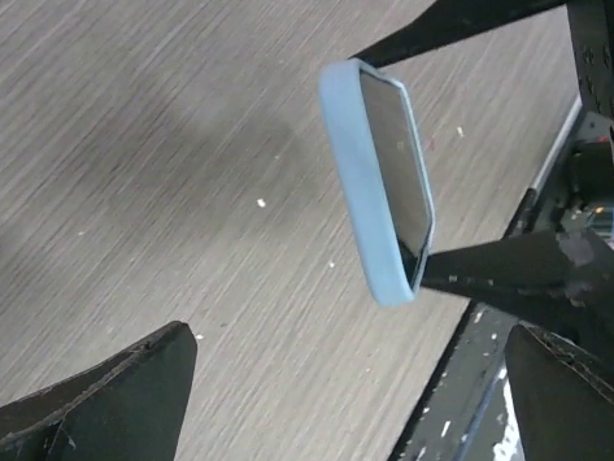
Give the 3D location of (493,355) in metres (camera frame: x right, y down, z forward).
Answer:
(0.157, 0.105, 0.453)

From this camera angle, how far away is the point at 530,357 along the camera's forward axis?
122 millimetres

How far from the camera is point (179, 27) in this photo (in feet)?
0.967

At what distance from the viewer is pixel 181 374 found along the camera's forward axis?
13.8 centimetres

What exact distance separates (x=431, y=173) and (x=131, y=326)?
23.4 centimetres

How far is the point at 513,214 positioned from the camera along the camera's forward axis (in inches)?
18.43

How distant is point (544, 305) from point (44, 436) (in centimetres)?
14.1

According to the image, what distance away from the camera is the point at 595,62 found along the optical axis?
0.166m

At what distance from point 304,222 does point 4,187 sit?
0.154 metres

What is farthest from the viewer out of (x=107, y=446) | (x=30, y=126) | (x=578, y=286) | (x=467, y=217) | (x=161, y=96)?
(x=467, y=217)

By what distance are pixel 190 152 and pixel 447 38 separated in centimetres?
16.8

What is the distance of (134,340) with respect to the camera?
0.919 ft

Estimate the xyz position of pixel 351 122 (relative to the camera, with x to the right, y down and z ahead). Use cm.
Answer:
(1.2, -2.9, 15.5)

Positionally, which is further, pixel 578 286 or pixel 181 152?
pixel 181 152

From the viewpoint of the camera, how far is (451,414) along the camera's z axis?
1.380 ft

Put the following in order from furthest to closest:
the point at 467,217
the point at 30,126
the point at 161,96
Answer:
the point at 467,217, the point at 161,96, the point at 30,126

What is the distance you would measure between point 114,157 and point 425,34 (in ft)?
0.546

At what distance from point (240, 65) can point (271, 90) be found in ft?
0.073

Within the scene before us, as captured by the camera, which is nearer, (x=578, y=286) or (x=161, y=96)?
(x=578, y=286)

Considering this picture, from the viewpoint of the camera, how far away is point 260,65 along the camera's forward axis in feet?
1.057

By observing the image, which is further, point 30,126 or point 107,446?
point 30,126

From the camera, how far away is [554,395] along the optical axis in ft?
0.348

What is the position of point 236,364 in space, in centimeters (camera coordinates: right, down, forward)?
(-3.8, 7.4, 31.3)
